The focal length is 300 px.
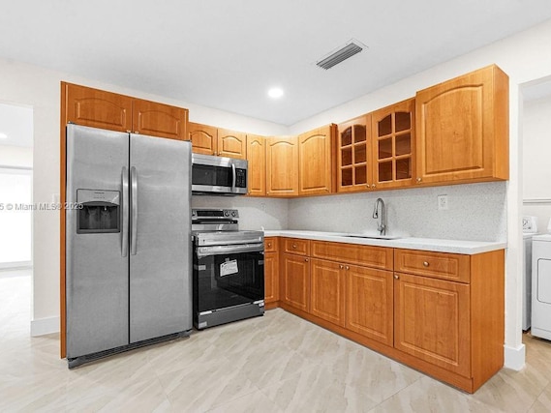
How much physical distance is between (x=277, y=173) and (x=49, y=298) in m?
2.73

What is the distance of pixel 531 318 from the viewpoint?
282 cm

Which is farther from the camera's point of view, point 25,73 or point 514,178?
point 25,73

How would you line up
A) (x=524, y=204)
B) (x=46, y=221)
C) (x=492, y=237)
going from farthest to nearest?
(x=524, y=204)
(x=46, y=221)
(x=492, y=237)

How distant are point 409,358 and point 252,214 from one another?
246 centimetres

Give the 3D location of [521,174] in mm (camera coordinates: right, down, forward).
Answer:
(1822, -237, 2270)

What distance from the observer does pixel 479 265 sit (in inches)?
77.5

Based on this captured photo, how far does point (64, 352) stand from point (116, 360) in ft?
1.29

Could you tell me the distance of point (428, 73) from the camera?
2.76m

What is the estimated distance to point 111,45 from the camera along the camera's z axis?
2337 millimetres

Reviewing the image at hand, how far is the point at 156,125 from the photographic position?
8.93 ft

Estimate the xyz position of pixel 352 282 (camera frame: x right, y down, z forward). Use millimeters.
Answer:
(669, 663, 2612)

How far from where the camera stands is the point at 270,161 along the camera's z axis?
12.6 ft

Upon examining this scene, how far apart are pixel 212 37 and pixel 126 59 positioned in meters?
0.86

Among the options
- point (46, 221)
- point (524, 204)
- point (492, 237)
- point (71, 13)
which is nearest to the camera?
point (71, 13)

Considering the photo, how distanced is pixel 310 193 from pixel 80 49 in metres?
2.61

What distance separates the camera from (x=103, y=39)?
7.37ft

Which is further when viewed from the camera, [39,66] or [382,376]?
[39,66]

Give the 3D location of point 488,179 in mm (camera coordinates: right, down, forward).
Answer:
(1518, -194, 2177)

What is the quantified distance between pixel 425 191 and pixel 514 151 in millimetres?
731

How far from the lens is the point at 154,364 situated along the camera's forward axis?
7.24ft

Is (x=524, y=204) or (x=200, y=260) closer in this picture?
(x=200, y=260)

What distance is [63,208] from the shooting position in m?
2.16
